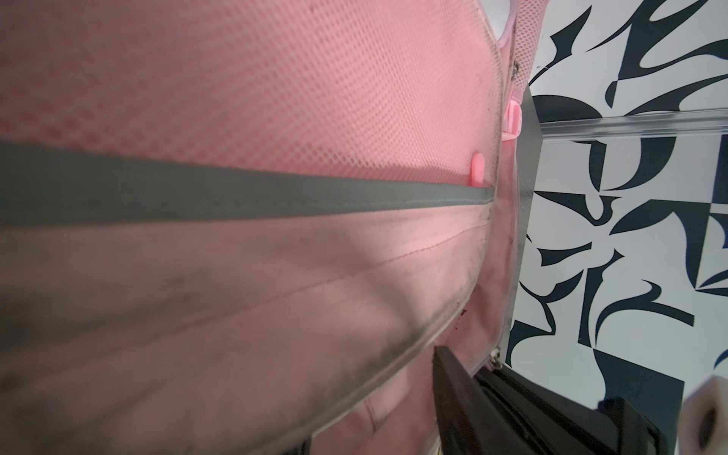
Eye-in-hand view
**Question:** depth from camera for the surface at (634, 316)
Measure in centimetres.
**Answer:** Roughly 54.0 cm

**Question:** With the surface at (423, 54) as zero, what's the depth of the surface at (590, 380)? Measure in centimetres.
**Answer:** Roughly 48.7 cm

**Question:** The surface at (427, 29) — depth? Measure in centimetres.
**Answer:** Roughly 8.3 cm

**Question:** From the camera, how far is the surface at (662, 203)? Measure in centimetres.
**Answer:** Roughly 53.6 cm

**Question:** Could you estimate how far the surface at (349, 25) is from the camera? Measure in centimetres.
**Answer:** Roughly 6.1 cm

